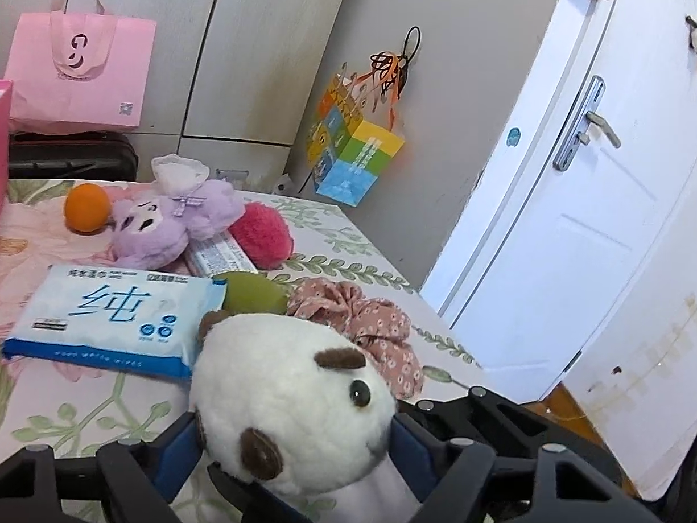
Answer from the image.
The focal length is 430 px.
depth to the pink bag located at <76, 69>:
67.2 cm
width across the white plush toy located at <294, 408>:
6.8 cm
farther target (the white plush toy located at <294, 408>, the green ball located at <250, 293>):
The green ball
